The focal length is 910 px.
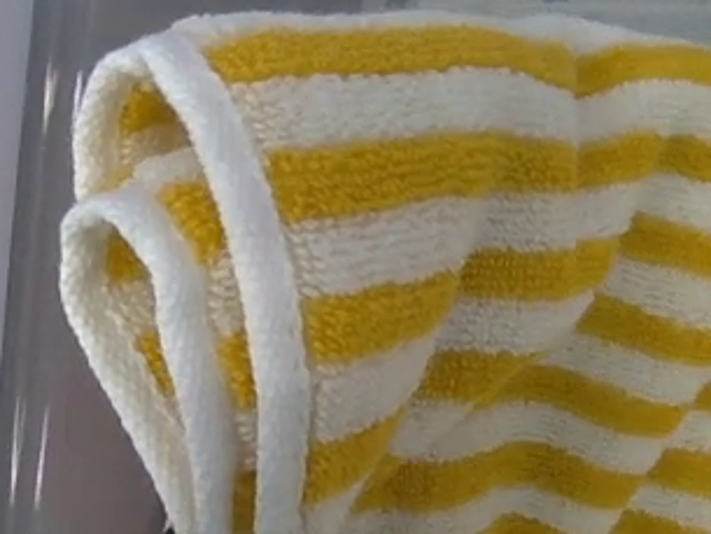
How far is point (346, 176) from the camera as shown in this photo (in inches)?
4.15

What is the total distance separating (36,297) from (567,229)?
6.69 inches

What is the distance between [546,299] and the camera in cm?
13.6

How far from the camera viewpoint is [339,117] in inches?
4.20

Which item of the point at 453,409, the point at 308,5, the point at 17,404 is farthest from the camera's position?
the point at 308,5

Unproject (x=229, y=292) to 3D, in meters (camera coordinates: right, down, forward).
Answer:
(-0.014, 0.003, 0.102)

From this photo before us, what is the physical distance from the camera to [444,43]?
0.12 meters

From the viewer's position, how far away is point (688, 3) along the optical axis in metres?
0.24

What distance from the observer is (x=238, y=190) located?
0.10 m

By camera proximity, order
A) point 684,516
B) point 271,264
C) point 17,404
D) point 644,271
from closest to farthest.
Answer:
point 271,264 → point 644,271 → point 684,516 → point 17,404

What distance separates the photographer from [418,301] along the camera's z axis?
113 mm

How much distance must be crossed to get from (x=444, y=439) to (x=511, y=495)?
0.080ft

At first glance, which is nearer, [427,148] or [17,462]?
[427,148]

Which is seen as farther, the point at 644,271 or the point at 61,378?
the point at 61,378

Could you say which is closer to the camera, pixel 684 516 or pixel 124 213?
pixel 124 213

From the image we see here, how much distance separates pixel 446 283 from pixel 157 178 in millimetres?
38

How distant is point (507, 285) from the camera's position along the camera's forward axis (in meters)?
0.13

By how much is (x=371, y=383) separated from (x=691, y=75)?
81 millimetres

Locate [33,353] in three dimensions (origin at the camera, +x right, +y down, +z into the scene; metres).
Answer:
(-0.092, 0.025, 0.254)

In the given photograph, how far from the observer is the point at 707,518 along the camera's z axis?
0.18 meters

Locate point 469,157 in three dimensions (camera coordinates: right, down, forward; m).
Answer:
(0.014, -0.013, 0.117)
